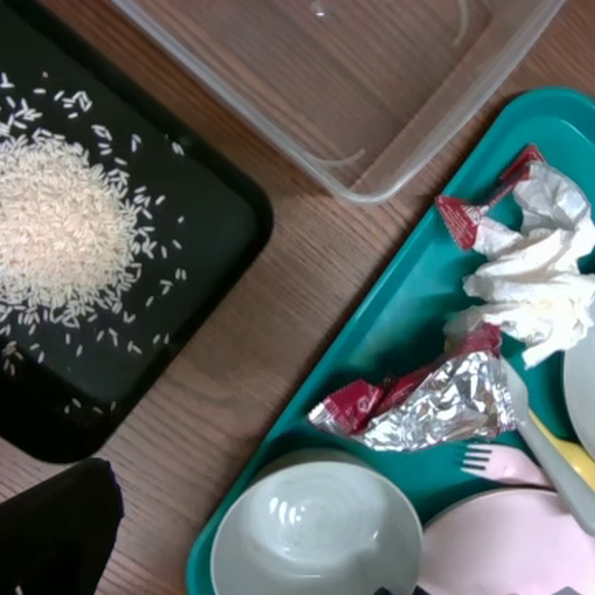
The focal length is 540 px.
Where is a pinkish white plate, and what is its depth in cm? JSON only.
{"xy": [508, 546], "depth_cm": 37.4}
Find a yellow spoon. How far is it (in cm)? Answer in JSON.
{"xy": [569, 448], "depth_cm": 36.1}
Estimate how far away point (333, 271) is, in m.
0.340
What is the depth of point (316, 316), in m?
0.341
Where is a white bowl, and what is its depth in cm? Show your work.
Pixel: (319, 528)
Endpoints: (222, 522), (418, 522)
Apparent size = 418 - 222 = 196 px
Physical size ~ 12.0 cm
Depth = focal length * physical size / apparent size = 540 * 12.0 / 196 = 33.1 cm
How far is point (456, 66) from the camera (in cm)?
34.1
